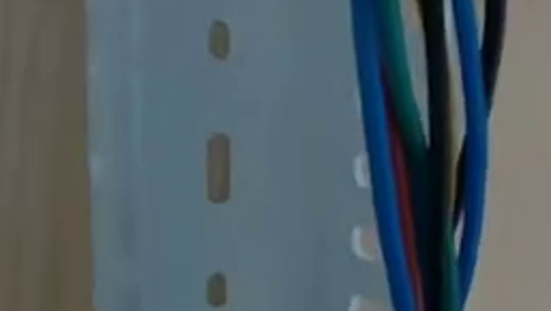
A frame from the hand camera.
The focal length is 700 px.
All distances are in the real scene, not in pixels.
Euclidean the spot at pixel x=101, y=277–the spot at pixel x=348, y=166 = 57 millimeters
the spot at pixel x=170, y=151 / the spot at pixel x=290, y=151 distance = 25 millimeters
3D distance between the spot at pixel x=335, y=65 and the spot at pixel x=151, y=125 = 41 millimeters
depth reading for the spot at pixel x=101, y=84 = 138 millimeters
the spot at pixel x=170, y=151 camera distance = 142 millimeters
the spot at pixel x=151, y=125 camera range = 141 millimeters
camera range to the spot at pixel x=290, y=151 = 150 millimeters
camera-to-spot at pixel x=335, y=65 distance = 153 millimeters
